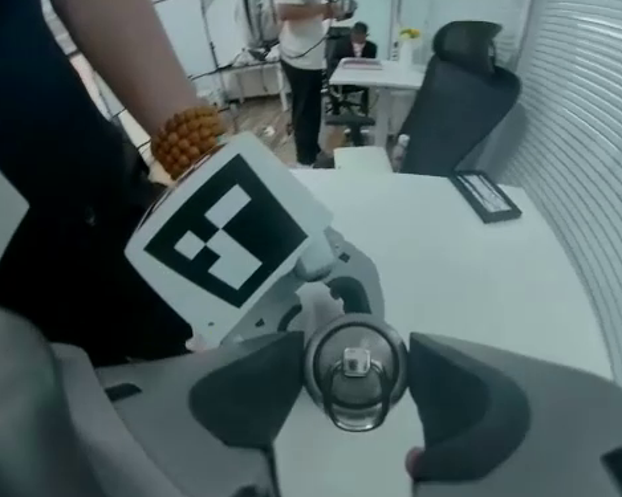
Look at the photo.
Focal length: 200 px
<question>Depth reading at pixel (413, 214)? [mm]</question>
<answer>310 millimetres.</answer>
<question>What is the distance between pixel (410, 182) and pixel (524, 194), measured point to point? [mm]</question>
<answer>301 millimetres.</answer>
<question>Camera distance of pixel (463, 155)? [mm]</question>
<answer>437 millimetres.</answer>
<question>closest to cam between pixel (524, 194) and pixel (364, 96)?</question>
<answer>Pixel (524, 194).</answer>
